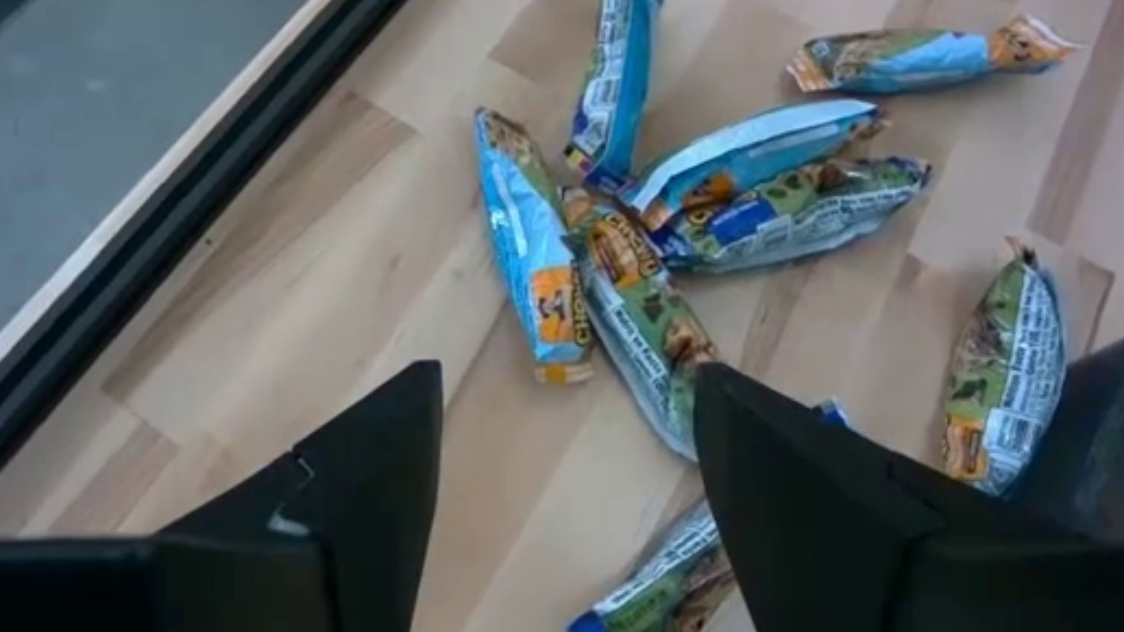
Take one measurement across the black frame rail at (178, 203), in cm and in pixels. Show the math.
Actual size ~ 2.5 cm
Edges: (161, 188), (206, 229)
Size in pixels = sqrt((206 - 161)**2 + (229 - 188)**2) = 61 px
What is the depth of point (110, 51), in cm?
134.5
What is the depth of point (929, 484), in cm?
6.7
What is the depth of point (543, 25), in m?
0.360
